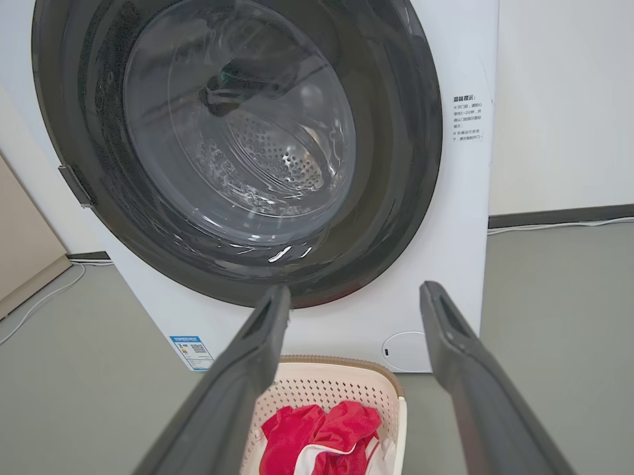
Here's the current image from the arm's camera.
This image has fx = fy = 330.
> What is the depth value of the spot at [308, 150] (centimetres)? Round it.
44 cm.
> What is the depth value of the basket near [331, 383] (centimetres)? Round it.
52 cm.
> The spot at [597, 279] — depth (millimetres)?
655 mm.
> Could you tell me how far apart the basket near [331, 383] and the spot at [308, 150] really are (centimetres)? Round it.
36 cm.
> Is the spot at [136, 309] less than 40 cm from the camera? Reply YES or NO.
NO.
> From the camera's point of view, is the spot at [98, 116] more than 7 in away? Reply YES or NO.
YES.
